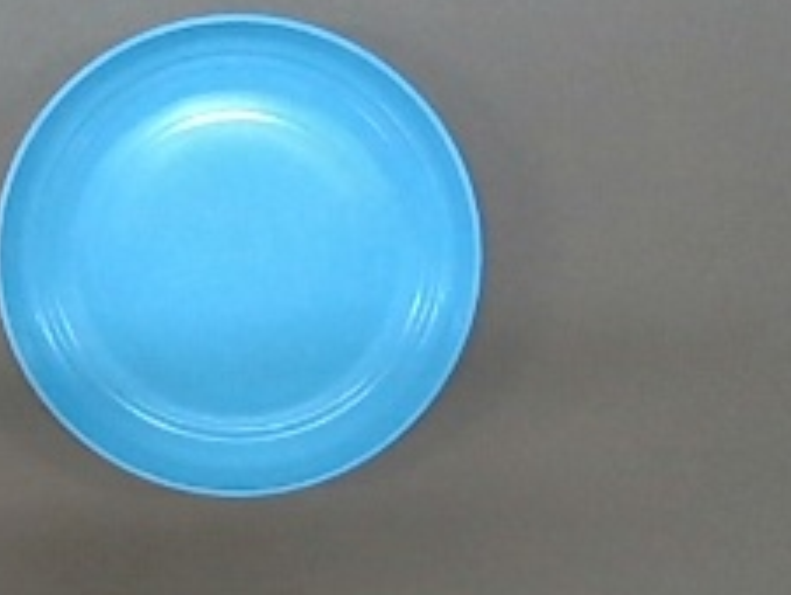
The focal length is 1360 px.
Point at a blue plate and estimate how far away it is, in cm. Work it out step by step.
Location: (236, 264)
Opposite edges: (21, 363), (453, 147)
Size in the image = sqrt((453 - 21)**2 + (363 - 147)**2) = 483 px
Real size ~ 19.5 cm
Distance from the camera = focal length * real size / size in the image = 1360 * 19.5 / 483 = 54.9 cm
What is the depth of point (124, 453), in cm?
56.2
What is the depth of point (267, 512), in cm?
58.9
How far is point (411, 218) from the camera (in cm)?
55.8
